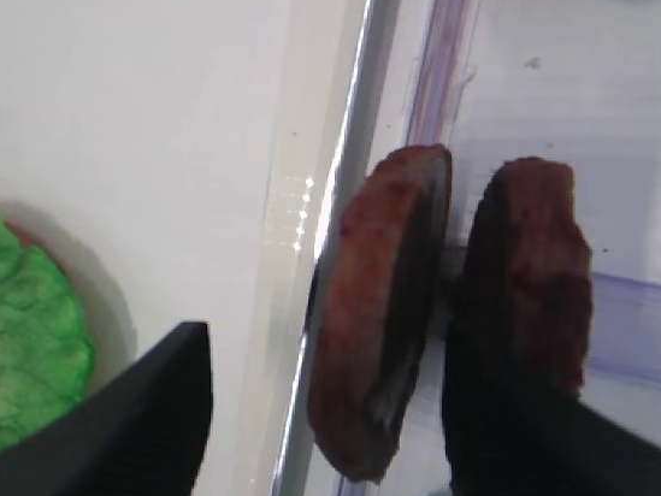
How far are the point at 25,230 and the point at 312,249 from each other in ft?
0.353

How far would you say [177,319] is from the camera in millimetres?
217

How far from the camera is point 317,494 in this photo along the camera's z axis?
218mm

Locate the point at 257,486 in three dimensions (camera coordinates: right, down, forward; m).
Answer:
(-0.027, 0.088, 0.220)

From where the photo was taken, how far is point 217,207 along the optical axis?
0.212 metres

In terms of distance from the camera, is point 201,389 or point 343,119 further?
point 343,119

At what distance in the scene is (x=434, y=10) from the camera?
199 mm

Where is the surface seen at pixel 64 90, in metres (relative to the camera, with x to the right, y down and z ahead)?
(-0.096, -0.057, 0.213)

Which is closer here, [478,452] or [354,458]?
[478,452]

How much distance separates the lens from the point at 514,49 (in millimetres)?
198

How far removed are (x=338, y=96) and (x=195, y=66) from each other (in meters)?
0.052

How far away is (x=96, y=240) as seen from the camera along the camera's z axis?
0.713 feet

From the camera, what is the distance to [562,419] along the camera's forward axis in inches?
3.20

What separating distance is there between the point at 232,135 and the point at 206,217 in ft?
0.102

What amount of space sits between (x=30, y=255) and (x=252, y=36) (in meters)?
0.107

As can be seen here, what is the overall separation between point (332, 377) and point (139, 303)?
0.121 meters

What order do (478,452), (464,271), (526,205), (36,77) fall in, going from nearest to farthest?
(478,452) → (526,205) → (464,271) → (36,77)

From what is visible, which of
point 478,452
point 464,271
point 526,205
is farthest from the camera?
point 464,271

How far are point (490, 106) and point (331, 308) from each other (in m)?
0.115

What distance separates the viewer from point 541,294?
113 millimetres

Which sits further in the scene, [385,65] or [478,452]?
[385,65]

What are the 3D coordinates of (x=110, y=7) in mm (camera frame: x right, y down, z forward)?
(-78, -85, 208)

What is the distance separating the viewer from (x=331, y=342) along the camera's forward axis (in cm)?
11.9
